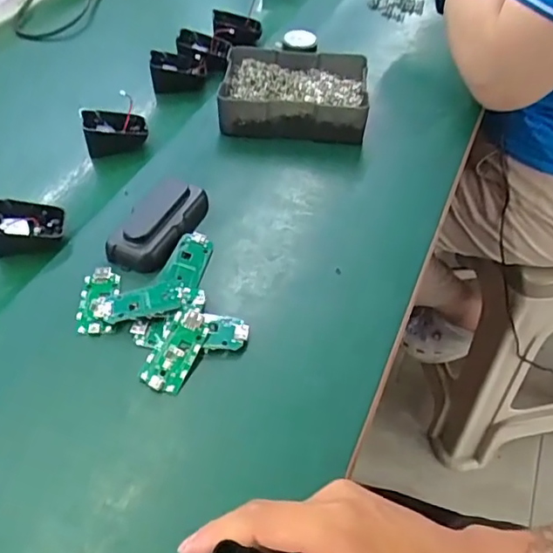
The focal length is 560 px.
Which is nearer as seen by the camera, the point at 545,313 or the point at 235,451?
the point at 235,451

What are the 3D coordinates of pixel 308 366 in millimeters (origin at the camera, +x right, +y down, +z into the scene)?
(24, 68, 423)

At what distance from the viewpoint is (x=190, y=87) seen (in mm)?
698

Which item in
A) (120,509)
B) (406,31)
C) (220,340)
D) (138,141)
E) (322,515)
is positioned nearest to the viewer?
(322,515)

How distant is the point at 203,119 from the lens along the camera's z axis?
65.5 centimetres

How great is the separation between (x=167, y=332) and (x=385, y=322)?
0.172 meters

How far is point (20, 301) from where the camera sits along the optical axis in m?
0.469

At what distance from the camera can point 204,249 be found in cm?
49.0

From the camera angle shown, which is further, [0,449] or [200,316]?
[200,316]

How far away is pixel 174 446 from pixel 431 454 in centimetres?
86.0

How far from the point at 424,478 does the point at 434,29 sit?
803 mm

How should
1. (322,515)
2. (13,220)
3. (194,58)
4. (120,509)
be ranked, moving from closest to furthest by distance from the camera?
(322,515), (120,509), (13,220), (194,58)

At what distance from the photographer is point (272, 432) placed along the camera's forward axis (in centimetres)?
38.7

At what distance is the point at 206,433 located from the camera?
38.6 cm

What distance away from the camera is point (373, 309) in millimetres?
462

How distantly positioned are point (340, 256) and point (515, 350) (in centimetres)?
52.9

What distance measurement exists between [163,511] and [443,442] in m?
0.881

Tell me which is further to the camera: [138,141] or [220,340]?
[138,141]

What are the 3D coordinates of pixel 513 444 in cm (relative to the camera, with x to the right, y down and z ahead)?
(45.2, 32.1, 109.3)

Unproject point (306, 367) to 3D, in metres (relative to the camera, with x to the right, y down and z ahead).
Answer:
(0.022, 0.068, 0.422)

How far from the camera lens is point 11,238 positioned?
18.90 inches

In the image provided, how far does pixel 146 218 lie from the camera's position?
492 mm

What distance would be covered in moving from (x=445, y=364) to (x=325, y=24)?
2.156 ft
